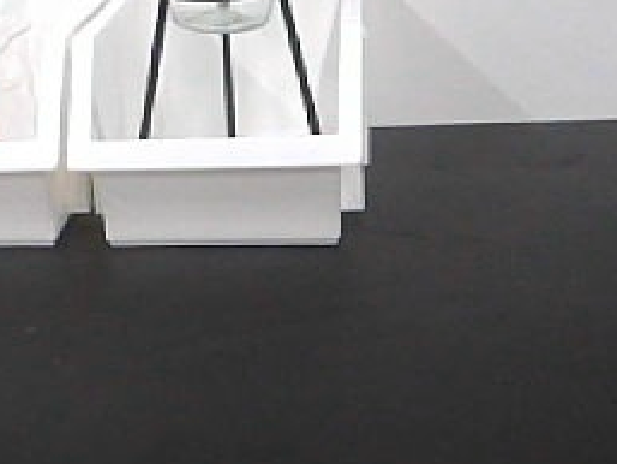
Check which of the spot at pixel (195, 234) and the black desk at (589, 450) is farther from the camera. Use a full sentence.
Between the spot at pixel (195, 234) and the black desk at (589, 450), the one lying at greater depth is the spot at pixel (195, 234).
What's the camera depth reading for the spot at pixel (562, 75)? Tell me briefly.
The depth of the spot at pixel (562, 75) is 84.3 centimeters.
The spot at pixel (13, 306) closer than the spot at pixel (78, 402)?
no
Work out how far the spot at pixel (478, 114) is from the camera's viewpoint. Use a full sentence.
As far as I can tell, the spot at pixel (478, 114) is 85.8 centimeters from the camera.
Estimate the camera's range to the spot at pixel (159, 85). Use a full sentence.
Measured from the camera, the spot at pixel (159, 85) is 74.7 centimeters away.
Estimate the camera's range to the spot at pixel (294, 236). Use a full sentence.
The spot at pixel (294, 236) appears at a camera distance of 65.8 centimeters.
Distance between the spot at pixel (13, 306) and the black desk at (589, 450) please
Use a full sentence.
The black desk at (589, 450) lies at a distance from the spot at pixel (13, 306) of about 28.5 centimeters.
If you stretched a string from the spot at pixel (294, 236) straight to the spot at pixel (159, 85), how long would it be? Use a full sentence.
A straight line from the spot at pixel (294, 236) to the spot at pixel (159, 85) would be 15.6 centimeters long.
